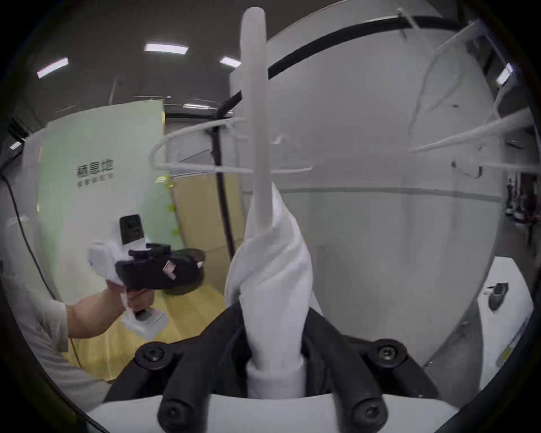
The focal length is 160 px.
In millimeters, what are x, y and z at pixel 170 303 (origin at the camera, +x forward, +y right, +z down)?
(649, -516, 449)

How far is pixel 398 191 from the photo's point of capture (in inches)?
14.33

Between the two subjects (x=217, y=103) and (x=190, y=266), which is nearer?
(x=190, y=266)

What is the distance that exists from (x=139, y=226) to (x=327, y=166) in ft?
1.781

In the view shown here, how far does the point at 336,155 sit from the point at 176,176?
113.5cm

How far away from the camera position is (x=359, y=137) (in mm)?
410

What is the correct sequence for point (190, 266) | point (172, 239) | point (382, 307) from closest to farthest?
1. point (190, 266)
2. point (382, 307)
3. point (172, 239)

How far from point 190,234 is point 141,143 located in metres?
0.824

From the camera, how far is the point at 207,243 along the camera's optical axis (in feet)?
4.130

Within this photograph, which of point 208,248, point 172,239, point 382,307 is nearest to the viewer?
point 382,307

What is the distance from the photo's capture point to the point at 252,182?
83.9 centimetres

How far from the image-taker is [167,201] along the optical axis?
1.038 metres

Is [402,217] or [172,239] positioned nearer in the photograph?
[402,217]

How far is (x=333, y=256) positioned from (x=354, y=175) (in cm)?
30.4

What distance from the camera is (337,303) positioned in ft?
1.944

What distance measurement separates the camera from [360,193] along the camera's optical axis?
1.489 feet

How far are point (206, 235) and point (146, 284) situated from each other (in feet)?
3.852

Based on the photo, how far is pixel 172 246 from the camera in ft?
3.419

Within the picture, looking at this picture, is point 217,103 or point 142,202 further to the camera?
point 217,103

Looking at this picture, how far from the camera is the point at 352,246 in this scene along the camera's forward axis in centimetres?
51.0

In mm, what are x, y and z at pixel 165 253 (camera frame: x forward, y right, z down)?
(162, -124, 43)

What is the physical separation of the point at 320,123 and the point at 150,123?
50.52 inches

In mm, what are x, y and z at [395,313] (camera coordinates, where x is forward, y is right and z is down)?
(406, 463, 359)
